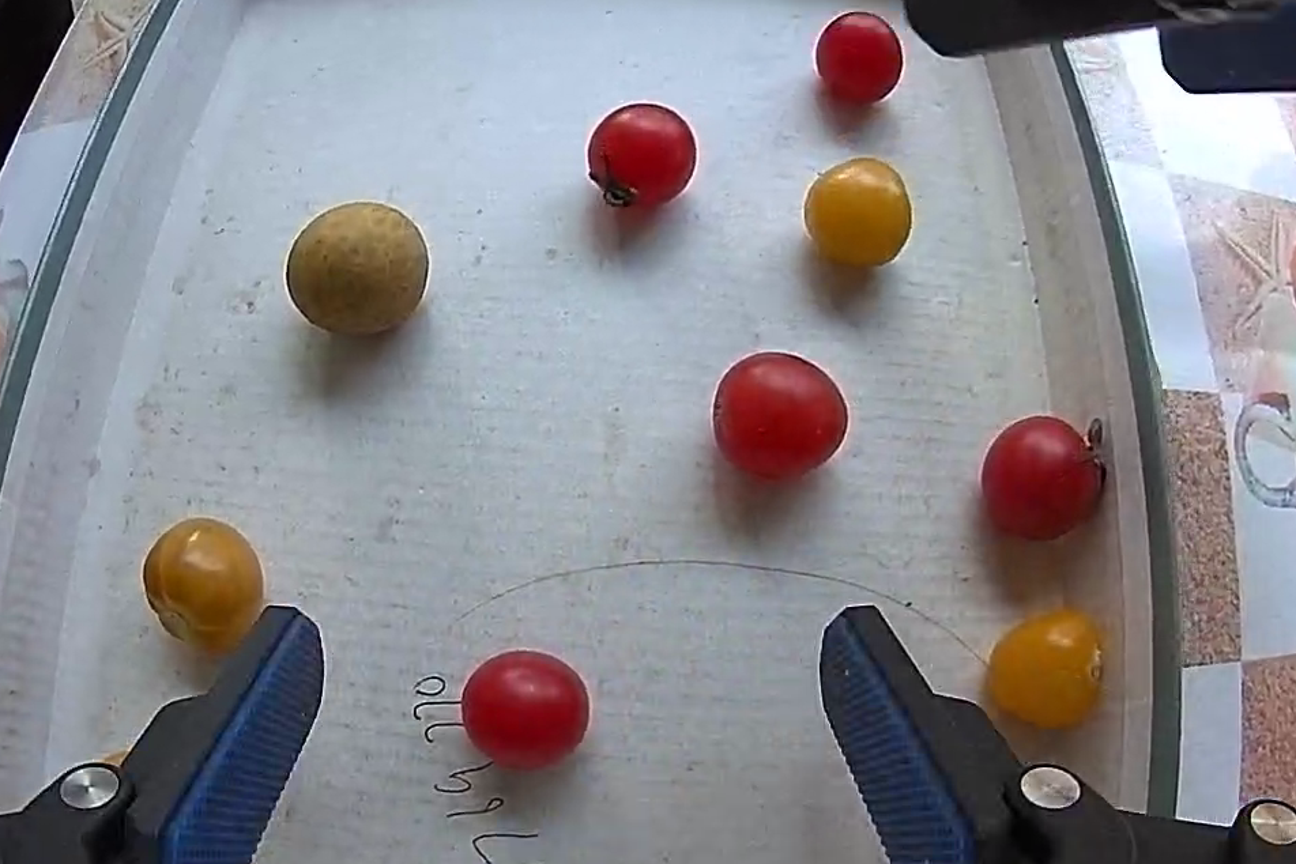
right or left: where does the red tomato seen at 526,709 have to go to get to the white foam tray seen at 1027,230?
[a] right
[b] left

[a]

Vertically in the image, from the red tomato seen at 526,709 to the white foam tray seen at 1027,230: up or down?
[a] down
[b] up

[b]

choose one, left or right: which side of the tan round fruit seen at 355,267 is the white foam tray seen at 1027,230 on in the picture?
[a] left
[b] right

[b]

In terms of width, is the red tomato seen at 526,709 larger than 1 cm?
[a] Yes
[b] No

[a]

The tan round fruit seen at 355,267 stays where it is. Does the red tomato seen at 526,709 need to move up or down in the image to get there?
[a] down
[b] up

[b]

At a 5.9 cm opening, is the tan round fruit seen at 355,267 too wide for the gripper fingers?
[a] No
[b] Yes

[a]

